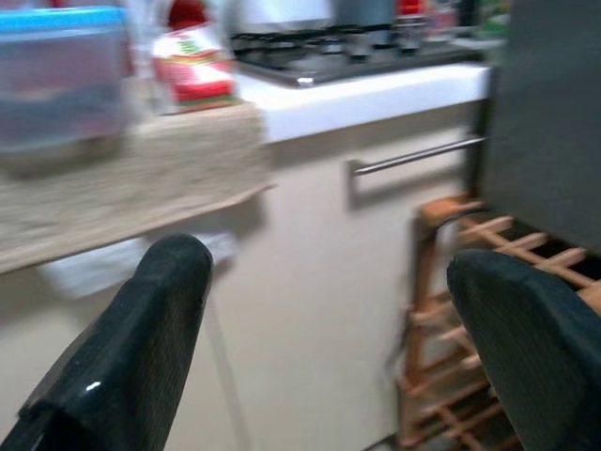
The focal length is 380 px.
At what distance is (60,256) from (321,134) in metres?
0.248

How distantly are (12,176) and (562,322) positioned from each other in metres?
0.304

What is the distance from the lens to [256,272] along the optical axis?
414 mm

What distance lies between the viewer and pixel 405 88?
0.394 m

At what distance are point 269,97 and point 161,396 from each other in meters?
0.312

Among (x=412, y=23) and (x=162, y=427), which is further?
(x=412, y=23)

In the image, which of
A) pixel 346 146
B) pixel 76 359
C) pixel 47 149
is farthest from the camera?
pixel 346 146

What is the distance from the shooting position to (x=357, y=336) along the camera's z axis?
55.0 centimetres

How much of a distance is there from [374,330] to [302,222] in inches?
9.28

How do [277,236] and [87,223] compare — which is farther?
[277,236]

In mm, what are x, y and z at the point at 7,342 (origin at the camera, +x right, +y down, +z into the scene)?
(-254, 94, 321)

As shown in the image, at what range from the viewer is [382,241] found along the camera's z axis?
1.591 ft

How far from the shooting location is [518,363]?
7.4 centimetres

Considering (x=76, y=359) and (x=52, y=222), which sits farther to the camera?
(x=52, y=222)

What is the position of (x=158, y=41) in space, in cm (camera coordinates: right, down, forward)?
(-11.1, -13.7, 27.9)

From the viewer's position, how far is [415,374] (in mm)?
632

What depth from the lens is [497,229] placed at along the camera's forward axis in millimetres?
455

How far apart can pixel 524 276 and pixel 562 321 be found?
0.55 inches

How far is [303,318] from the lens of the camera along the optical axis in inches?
18.88

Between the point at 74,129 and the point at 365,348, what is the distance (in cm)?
47.0

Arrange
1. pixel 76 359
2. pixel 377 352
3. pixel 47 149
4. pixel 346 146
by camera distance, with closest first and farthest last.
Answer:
pixel 76 359
pixel 47 149
pixel 346 146
pixel 377 352

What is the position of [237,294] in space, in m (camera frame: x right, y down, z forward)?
(-0.077, 0.070, 0.414)

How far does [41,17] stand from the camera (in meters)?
0.208
